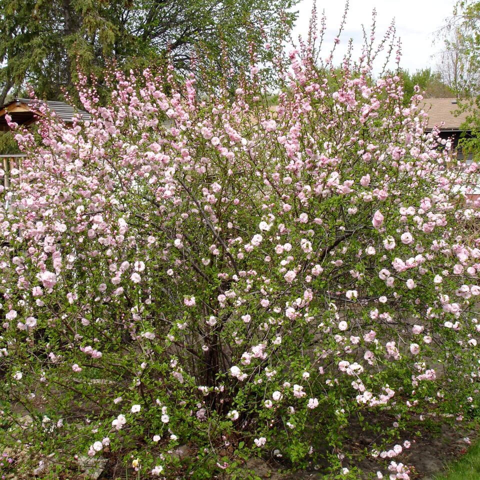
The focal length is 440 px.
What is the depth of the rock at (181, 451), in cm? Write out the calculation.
Edge pixels: (172, 452), (188, 452)
Actual span ≈ 12.9 cm
Span in the image = 188 - 172 = 16 px
Depth = focal length * actual span / span in the image = 440 * 12.9 / 16 = 354.8 cm
